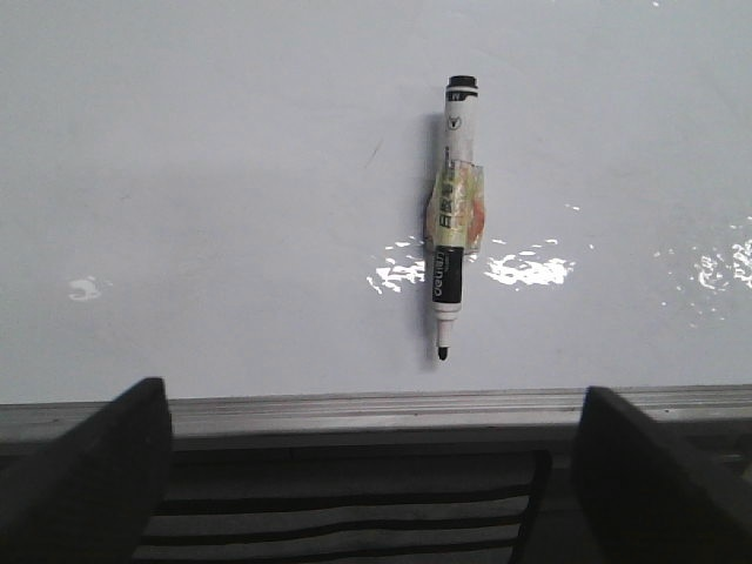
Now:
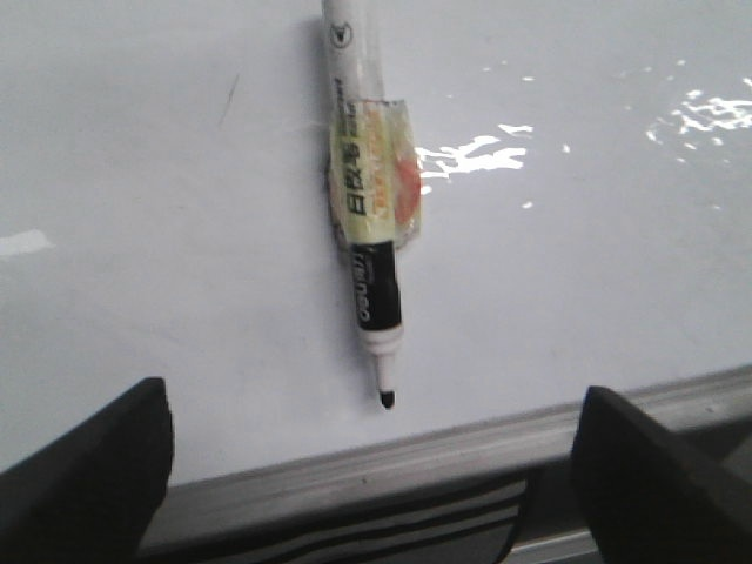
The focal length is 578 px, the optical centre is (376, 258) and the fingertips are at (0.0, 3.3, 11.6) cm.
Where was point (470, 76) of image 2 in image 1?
[525, 161]
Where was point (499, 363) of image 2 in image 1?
[520, 350]
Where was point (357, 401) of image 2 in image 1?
[419, 359]
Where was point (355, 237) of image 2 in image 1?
[441, 241]
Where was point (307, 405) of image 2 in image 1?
[385, 355]
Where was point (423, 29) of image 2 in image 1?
[499, 129]
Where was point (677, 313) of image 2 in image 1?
[649, 337]
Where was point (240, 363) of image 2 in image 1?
[347, 318]
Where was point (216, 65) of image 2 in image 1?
[370, 132]
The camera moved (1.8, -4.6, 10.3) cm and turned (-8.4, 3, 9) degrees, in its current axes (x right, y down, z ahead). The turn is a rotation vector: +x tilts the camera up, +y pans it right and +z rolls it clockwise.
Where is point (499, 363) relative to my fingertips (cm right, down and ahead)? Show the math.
Match in image 1: (520, 350)
Lens distortion: small
With the camera's turn undone = (520, 350) rotated by (8.4, -3, -9) degrees = (493, 244)
Parallax in y = 244 - 363 = -119 px
Pixels from centre = 244 - 258 = -14 px
Depth = (focal length × move down - pixels from centre × move ahead) / parallax = (578 × (-4.6) - (-14) × 10.3) / (-119) = (-2658.8 - (-144.2)) / (-119) = -2514.6 / (-119) = 21.1 cm
Right of the camera = (x - centre x) × depth / focal length = (499 - 376) × 21.1 / 578 = 4.5 cm
Down from the camera = (y - centre y) × depth / focal length = (363 - 258) × 21.1 / 578 = 3.8 cm
Offset = (right, down, depth) - fingertips = (4.5, 3.8, 21.1) - (0.0, 3.3, 11.6) = (4.5, 0.5, 9.5) cm
Between the fingers? no
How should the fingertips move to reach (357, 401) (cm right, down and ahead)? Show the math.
Match in image 1: (419, 359)
Lens distortion: small
With the camera's turn undone = (419, 359) rotated by (8.4, -3, -9) degrees = (397, 268)
Parallax in y = 268 - 401 = -133 px
Pixels from centre = 268 - 258 = 10 px
Depth = (focal length × move down - pixels from centre × move ahead) / parallax = (578 × (-4.6) - 10 × 10.3) / (-133) = (-2658.8 - 103) / (-133) = -2761.8 / (-133) = 20.8 cm
Right of the camera = (x - centre x) × depth / focal length = (357 - 376) × 20.8 / 578 = -0.7 cm
Down from the camera = (y - centre y) × depth / focal length = (401 - 258) × 20.8 / 578 = 5.1 cm
Offset = (right, down, depth) - fingertips = (-0.7, 5.1, 20.8) - (0.0, 3.3, 11.6) = (-0.7, 1.8, 9.2) cm
Between the fingers? no
